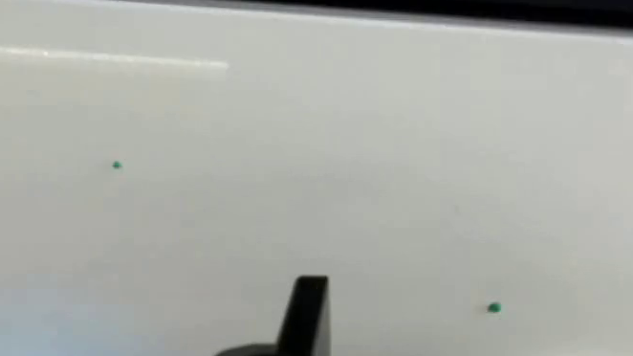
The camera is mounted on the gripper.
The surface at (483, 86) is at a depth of 14.3 in.
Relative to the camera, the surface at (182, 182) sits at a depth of 14.6 in.
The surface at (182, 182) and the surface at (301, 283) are 9.1 in apart.
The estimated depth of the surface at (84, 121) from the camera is 14.2 in.
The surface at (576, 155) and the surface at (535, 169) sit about 0.9 in from each other.
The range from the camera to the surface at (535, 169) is 14.9 in.
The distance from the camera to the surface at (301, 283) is 6.0 in.
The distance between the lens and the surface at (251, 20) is 13.8 in.
